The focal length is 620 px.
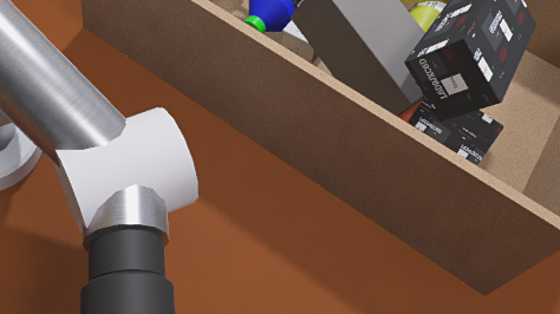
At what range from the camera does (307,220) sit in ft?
2.413

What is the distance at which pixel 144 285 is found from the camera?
49.1cm

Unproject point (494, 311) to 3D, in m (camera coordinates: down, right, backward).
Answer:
(0.170, 0.235, -0.730)

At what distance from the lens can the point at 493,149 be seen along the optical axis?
841 millimetres

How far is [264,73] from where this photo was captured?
664 mm

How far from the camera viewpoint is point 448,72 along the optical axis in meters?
0.627

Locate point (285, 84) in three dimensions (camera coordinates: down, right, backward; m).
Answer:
(-0.078, 0.004, -0.658)

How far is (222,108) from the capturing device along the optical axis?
0.757 metres

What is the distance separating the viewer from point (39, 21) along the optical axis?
0.794 meters

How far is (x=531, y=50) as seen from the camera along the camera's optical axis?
941mm

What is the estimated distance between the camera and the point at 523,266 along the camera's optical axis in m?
0.660
